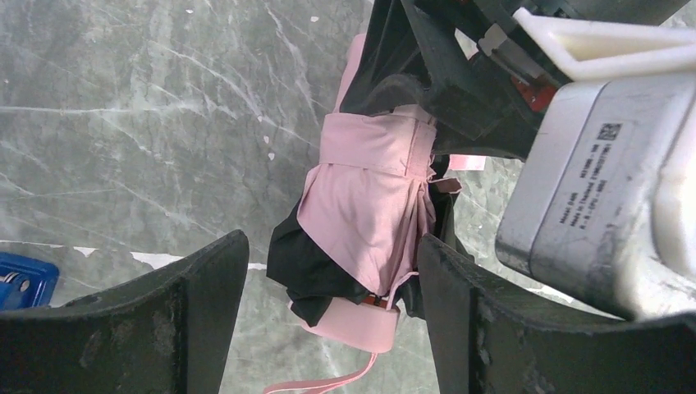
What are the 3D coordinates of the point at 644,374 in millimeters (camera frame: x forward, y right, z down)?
(41, 35, 20)

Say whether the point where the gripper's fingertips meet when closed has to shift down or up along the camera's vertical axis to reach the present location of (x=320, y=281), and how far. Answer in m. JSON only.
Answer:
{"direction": "down", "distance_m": 0.024}

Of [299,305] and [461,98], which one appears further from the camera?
[299,305]

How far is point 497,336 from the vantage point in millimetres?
71

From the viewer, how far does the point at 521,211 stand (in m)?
0.069

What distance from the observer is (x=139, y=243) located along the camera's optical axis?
0.205m

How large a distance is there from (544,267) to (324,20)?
217 millimetres

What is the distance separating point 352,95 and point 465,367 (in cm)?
14.5

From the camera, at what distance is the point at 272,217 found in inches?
8.83

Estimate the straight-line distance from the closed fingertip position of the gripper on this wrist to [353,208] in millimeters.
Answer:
33

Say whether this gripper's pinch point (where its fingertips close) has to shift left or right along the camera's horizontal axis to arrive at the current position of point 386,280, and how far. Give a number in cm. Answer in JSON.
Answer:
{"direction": "right", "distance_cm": 2.6}

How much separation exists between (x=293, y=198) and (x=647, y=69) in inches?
7.44

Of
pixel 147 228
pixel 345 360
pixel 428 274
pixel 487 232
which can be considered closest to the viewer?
pixel 428 274

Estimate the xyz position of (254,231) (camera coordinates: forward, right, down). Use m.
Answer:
(0.222, -0.058, 0.020)

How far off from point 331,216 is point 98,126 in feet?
0.471

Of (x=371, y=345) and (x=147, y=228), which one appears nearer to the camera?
(x=371, y=345)

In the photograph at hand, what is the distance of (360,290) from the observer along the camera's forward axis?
0.573 ft

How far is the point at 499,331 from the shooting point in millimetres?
71

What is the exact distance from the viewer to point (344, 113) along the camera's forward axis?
0.193 meters

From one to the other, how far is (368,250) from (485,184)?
0.133 meters

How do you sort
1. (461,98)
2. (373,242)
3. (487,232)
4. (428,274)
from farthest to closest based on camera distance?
(487,232) > (373,242) > (428,274) > (461,98)

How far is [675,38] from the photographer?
0.062 m

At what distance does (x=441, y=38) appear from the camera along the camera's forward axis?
0.112m

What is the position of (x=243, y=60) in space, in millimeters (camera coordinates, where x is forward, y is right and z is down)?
(218, -64, -86)

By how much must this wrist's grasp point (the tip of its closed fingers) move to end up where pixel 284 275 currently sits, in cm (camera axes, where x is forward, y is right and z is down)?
(3.3, -2.6, 2.2)

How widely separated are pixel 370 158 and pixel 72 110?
16.9 cm

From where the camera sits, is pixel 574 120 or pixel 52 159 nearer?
pixel 574 120
